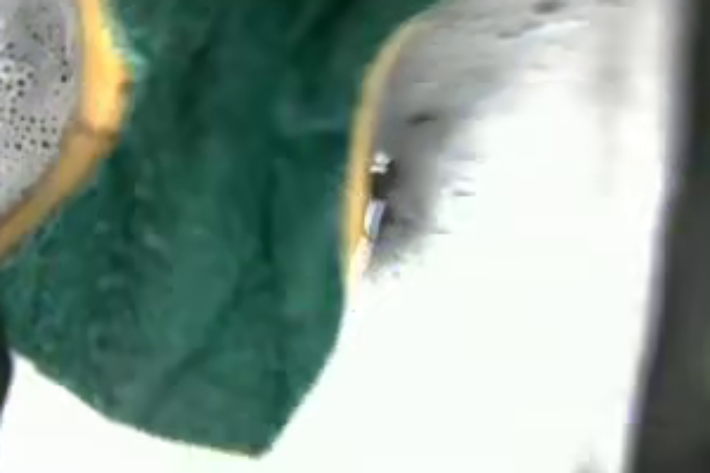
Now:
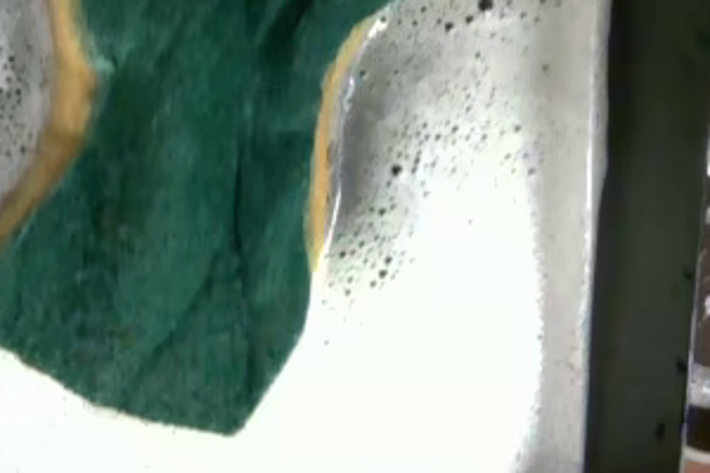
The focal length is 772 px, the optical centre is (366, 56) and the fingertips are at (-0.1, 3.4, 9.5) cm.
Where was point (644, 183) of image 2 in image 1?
out of view
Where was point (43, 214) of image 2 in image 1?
[70, 212]
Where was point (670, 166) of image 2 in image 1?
out of view
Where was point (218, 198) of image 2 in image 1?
[249, 204]
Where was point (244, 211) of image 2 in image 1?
[276, 218]
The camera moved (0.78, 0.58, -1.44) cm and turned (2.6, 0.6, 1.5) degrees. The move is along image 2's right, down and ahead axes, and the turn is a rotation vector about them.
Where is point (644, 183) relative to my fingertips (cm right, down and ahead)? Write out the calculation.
Match in image 1: out of view, so can't triangulate
Estimated depth ≈ 18.0 cm
Right of the camera = (x − centre x) × depth ÷ focal length = (644 − 366) × 18.0 ÷ 772 = 6.5 cm
Down from the camera = (y − centre y) × depth ÷ focal length = (183 − 56) × 18.0 ÷ 772 = 3.0 cm
Offset = (right, down, depth) − fingertips = (6.5, 3.0, 18.0) − (-0.1, 3.4, 9.5) = (6.6, -0.4, 8.5) cm
If I closed now, would that point be between the fingertips? no
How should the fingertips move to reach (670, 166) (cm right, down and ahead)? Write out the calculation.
Match in image 1: out of view, so can't triangulate
Estimated depth ≈ 17.2 cm
Right of the camera = (x − centre x) × depth ÷ focal length = (670 − 366) × 17.2 ÷ 772 = 6.8 cm
Down from the camera = (y − centre y) × depth ÷ focal length = (166 − 56) × 17.2 ÷ 772 = 2.5 cm
Offset = (right, down, depth) − fingertips = (6.8, 2.5, 17.2) − (-0.1, 3.4, 9.5) = (6.9, -0.9, 7.7) cm
If I closed now, would that point be between the fingertips? no
